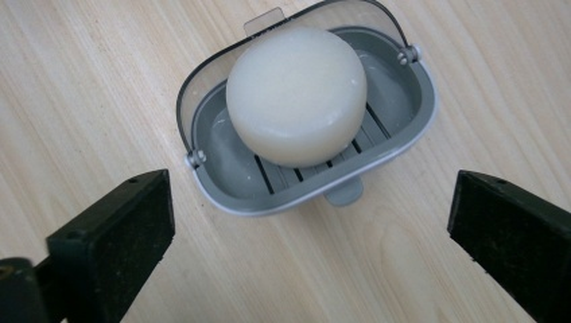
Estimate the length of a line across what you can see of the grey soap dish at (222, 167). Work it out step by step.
Physical size ≈ 15.4 cm
Opposite edges: (178, 125), (434, 89)
Apparent size = √((434 − 178)² + (125 − 89)²) = 259 px
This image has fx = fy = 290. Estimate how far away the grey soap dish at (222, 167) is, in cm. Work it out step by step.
Distance = focal length × physical size ÷ apparent size = 290 × 15.4 ÷ 259 = 17.2 cm
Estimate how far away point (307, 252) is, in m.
0.199
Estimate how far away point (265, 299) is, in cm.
20.0
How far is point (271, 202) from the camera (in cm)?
15.0
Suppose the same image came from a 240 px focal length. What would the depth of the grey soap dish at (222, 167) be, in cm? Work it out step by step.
Distance = focal length × physical size ÷ apparent size = 240 × 15.4 ÷ 259 = 14.3 cm
